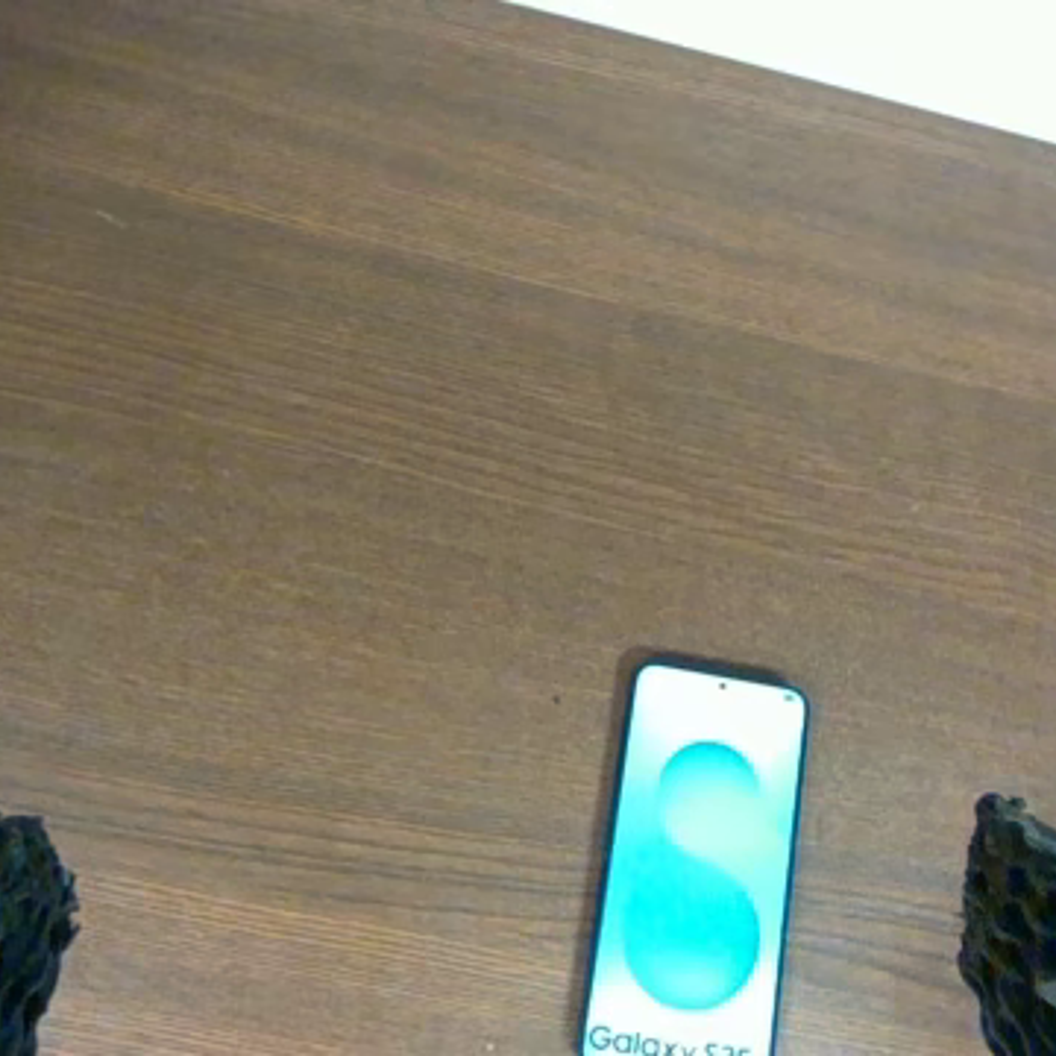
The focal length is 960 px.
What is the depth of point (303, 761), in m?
0.38
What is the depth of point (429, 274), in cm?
43.2
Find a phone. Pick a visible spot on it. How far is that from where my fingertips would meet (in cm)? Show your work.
Where the fingertips would meet: pixel (511, 866), depth ≈ 9.5 cm
Phone: pixel (711, 767), depth ≈ 38.7 cm
Forward = object depth - fingertip depth = 38.7 - 9.5 = 29.2 cm
Right of the fingertips ≈ 7.8 cm
Down from the fingertips ≈ 6.3 cm
Total distance = √(forward² + right² + down²) = √(29.2² + 7.8² + 6.3²) = 30.9 cm
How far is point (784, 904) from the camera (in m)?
0.38
